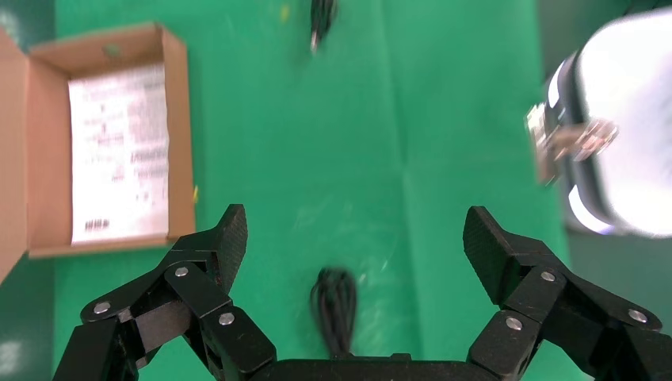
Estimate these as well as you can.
<question>What's the depth to point (453, 312)?
A. 0.347 m
B. 0.187 m</question>
<answer>A</answer>
<question>What's the depth to point (589, 93)?
A. 0.164 m
B. 0.108 m
C. 0.248 m
D. 0.375 m</question>
<answer>D</answer>
<question>What's the depth to point (411, 24)?
A. 0.380 m
B. 0.606 m
C. 0.239 m</question>
<answer>A</answer>
